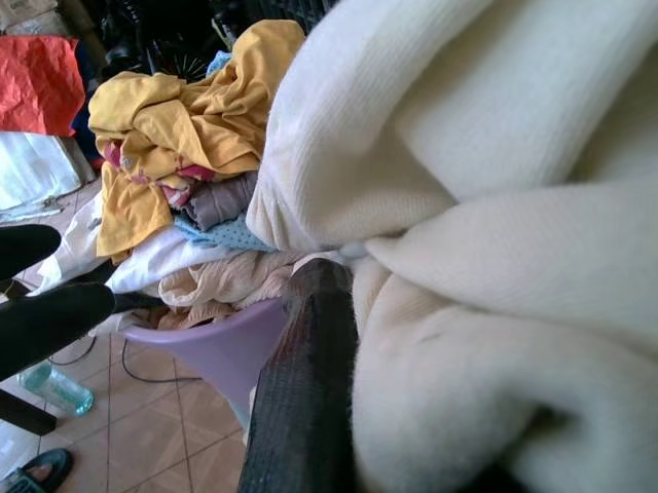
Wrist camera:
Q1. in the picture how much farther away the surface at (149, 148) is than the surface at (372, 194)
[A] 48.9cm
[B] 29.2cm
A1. [B]

